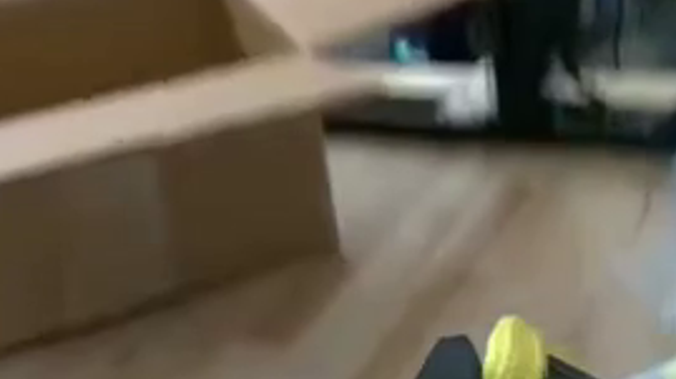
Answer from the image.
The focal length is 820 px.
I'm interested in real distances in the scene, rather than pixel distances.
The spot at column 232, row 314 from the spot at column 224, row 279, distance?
Looks like 4.1 cm.
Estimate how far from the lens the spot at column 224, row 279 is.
It's roughly 64.3 cm from the lens.
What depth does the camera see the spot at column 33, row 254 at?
Its depth is about 58.0 cm.
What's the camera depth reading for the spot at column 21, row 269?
The spot at column 21, row 269 sits about 58.2 cm away.
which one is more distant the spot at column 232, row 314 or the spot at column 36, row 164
The more distant is the spot at column 232, row 314.
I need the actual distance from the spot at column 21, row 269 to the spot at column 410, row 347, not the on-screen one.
~27.5 cm
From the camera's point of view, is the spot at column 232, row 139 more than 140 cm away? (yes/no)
no
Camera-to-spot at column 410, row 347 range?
Its depth is about 53.9 cm.
